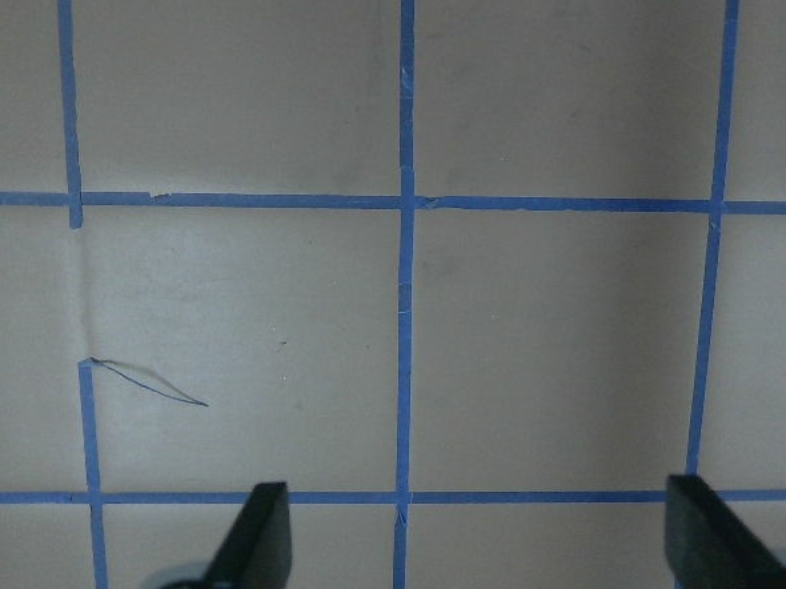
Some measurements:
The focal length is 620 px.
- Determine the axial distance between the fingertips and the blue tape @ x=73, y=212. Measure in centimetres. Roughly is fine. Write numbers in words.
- Thirty-one centimetres
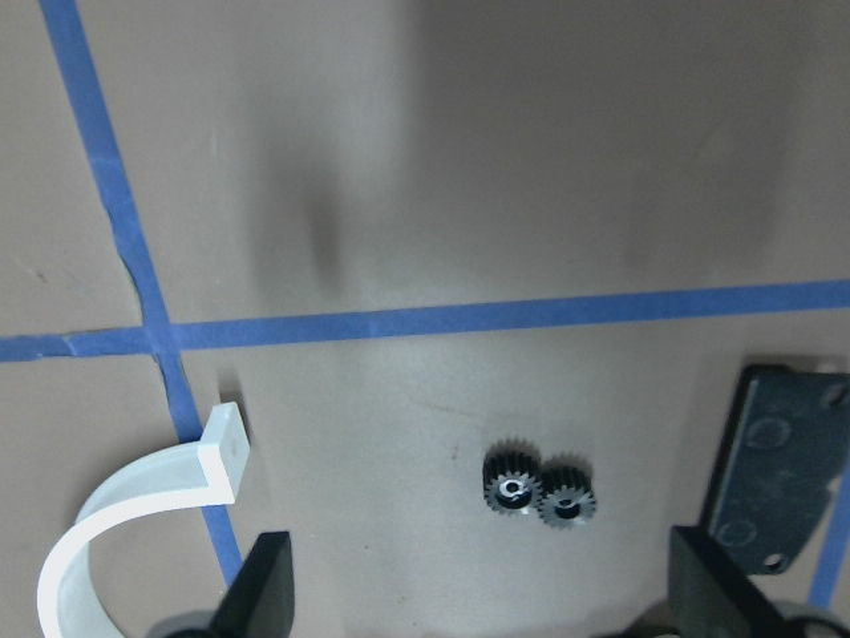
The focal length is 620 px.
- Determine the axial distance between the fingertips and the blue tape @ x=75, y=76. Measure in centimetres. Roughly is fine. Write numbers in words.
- Two centimetres
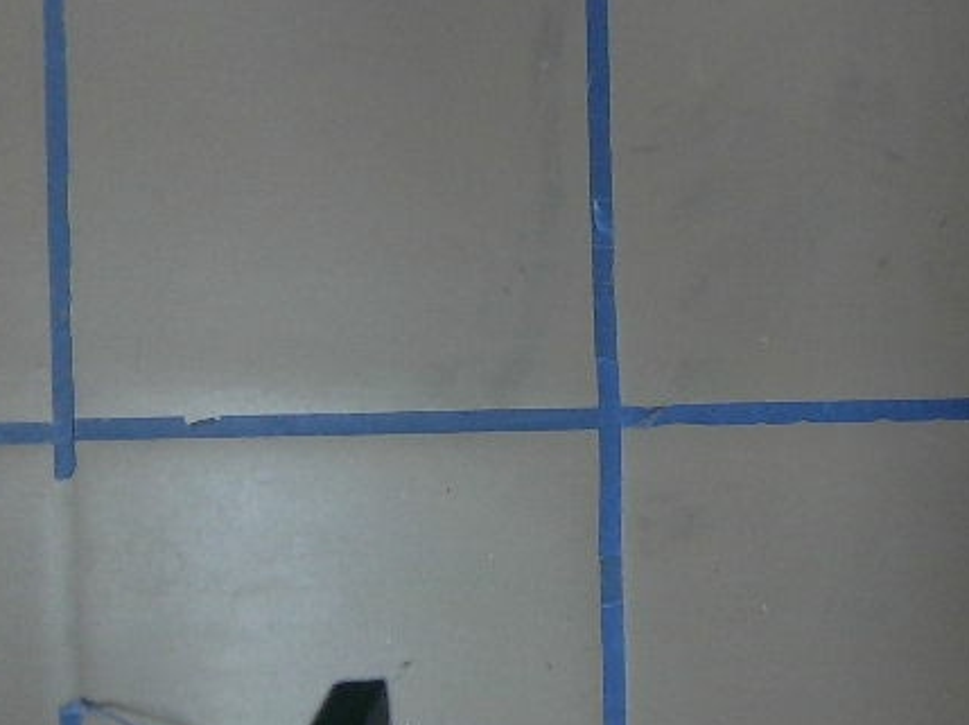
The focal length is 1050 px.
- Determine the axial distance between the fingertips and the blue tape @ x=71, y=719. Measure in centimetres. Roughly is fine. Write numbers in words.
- Thirty centimetres
